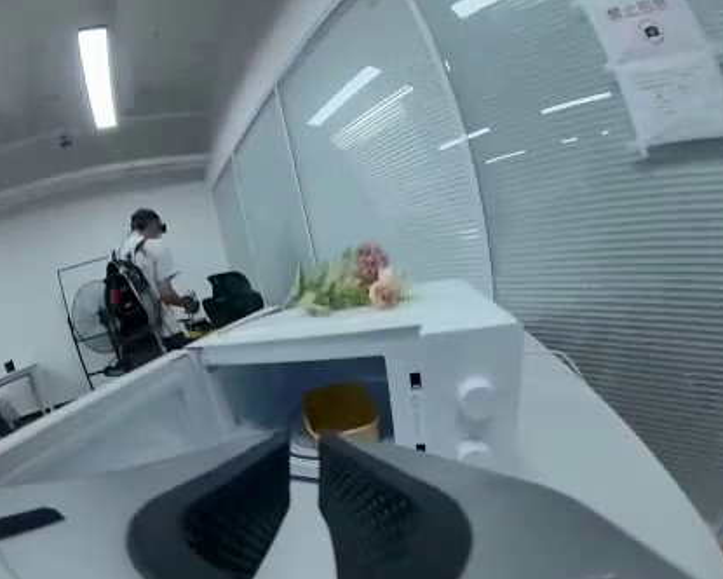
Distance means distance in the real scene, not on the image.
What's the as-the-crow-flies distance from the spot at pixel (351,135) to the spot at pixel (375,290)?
Roughly 45.3 inches in a straight line.
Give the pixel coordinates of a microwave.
(450,328)
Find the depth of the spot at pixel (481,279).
Estimated at 37.8 inches.
